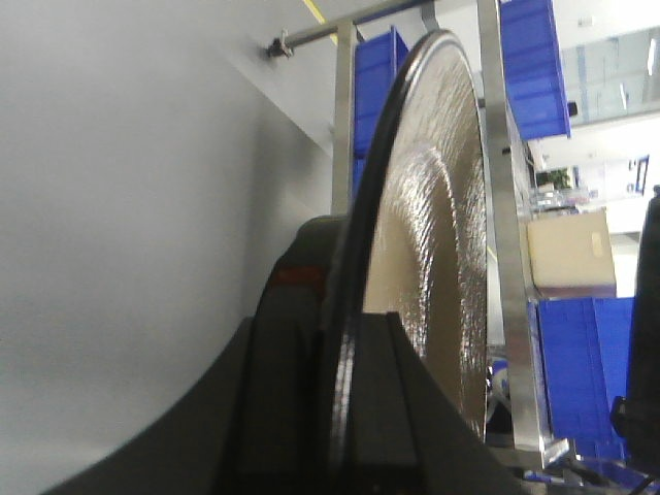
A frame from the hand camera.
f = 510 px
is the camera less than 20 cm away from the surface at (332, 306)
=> yes
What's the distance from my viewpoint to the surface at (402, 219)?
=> Maybe 20.5 cm.
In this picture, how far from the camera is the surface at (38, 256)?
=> Approximately 105.8 cm.
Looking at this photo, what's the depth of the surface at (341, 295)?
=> 9.5 cm.
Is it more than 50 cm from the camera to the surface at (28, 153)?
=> yes
